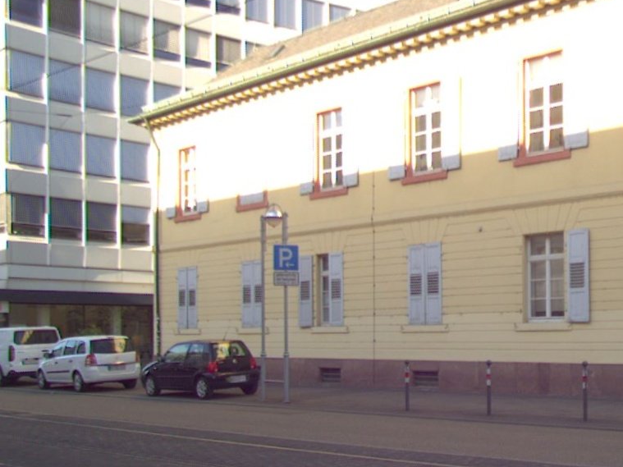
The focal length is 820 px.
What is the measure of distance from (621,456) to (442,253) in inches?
444

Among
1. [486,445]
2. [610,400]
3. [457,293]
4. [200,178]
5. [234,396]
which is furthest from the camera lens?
[200,178]

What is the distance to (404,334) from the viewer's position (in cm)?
2116

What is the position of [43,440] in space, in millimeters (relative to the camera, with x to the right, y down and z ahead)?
(-3874, 2957, 12438)

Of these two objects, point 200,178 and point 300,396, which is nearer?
point 300,396

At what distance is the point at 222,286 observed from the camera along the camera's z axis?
2718cm

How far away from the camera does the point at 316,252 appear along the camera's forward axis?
2393cm

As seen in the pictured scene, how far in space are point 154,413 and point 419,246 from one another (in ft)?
25.0

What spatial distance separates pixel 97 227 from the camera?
42737 millimetres

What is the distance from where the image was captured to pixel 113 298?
135 feet

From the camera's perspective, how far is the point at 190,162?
95.5 ft

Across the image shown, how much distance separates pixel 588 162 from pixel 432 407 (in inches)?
246

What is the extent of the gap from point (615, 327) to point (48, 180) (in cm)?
3132

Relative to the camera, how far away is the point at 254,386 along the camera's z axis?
829 inches

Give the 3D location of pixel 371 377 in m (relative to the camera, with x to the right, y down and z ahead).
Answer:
(1.61, 3.78, 21.84)

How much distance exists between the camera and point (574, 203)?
17718mm

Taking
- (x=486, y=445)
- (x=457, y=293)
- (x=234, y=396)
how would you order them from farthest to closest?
(x=234, y=396) → (x=457, y=293) → (x=486, y=445)

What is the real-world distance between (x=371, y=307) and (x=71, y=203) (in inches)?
947

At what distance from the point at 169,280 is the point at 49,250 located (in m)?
13.8

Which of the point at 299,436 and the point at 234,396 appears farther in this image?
the point at 234,396

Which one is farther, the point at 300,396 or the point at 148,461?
the point at 300,396

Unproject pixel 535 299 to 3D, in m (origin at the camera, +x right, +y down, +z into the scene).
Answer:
(5.23, 1.47, 18.56)

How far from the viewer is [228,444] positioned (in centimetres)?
1116
